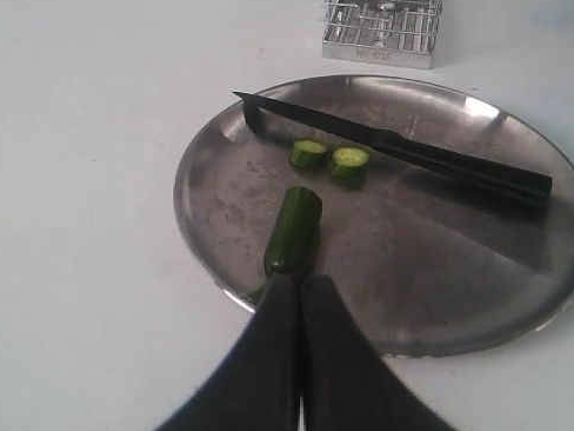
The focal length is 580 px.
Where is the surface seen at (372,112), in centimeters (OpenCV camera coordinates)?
(6.5, -7.9, 43.9)

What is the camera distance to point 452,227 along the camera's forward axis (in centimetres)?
34.7

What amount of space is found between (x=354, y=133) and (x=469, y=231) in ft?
0.339

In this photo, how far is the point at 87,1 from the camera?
618 millimetres

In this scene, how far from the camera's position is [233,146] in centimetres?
39.9

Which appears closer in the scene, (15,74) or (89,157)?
(89,157)

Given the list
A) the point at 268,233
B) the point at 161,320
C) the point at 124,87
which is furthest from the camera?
the point at 124,87

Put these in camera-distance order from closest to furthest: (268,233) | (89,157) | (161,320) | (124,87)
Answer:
(161,320) → (268,233) → (89,157) → (124,87)

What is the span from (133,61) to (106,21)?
0.102m

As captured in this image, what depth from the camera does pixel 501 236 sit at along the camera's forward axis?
343 millimetres

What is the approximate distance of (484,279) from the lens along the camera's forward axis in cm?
31.8

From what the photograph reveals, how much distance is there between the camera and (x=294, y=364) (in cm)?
8.7

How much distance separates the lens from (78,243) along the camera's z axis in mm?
334

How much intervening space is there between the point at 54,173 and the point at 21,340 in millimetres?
132

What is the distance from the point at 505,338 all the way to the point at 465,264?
0.052 meters

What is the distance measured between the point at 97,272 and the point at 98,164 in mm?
101

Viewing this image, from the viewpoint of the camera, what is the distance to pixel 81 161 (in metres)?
0.392

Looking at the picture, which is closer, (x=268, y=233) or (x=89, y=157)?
(x=268, y=233)

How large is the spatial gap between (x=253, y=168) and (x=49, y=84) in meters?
0.209

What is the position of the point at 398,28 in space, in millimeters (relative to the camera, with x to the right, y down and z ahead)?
(110, -185, 561)

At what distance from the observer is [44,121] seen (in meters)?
0.429

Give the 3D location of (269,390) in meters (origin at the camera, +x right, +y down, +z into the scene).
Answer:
(-0.002, 0.023, 0.078)

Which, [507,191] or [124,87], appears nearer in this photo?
[507,191]
